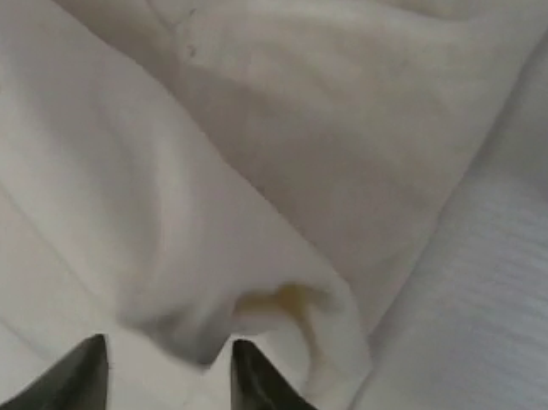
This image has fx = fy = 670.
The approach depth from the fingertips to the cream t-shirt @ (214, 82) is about 13.2 centimetres.
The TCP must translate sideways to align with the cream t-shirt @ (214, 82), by 1.2 centimetres to the right.
